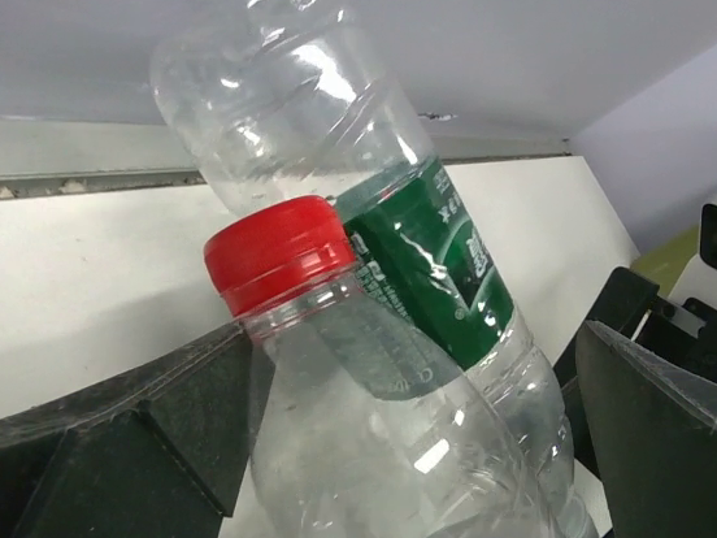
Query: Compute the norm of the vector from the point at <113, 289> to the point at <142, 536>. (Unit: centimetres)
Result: Roughly 9 centimetres
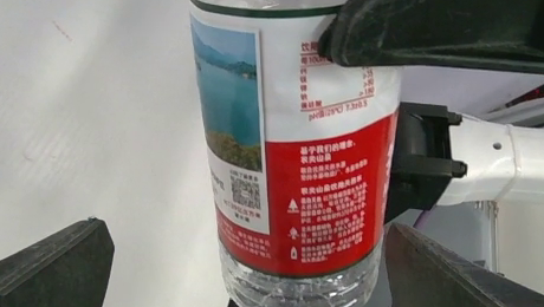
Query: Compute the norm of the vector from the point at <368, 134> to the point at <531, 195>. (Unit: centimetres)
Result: Roughly 32 centimetres
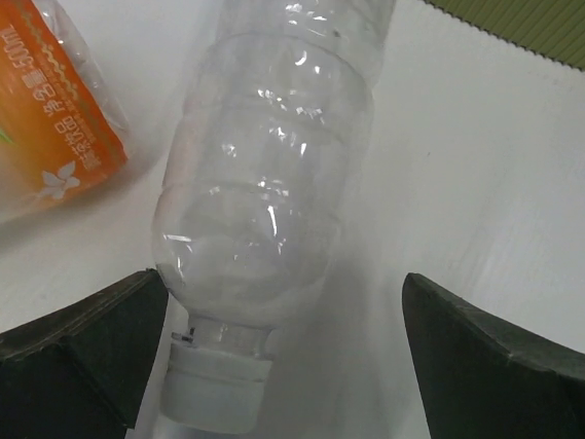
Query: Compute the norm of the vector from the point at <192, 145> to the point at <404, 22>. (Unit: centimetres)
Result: Roughly 15 centimetres
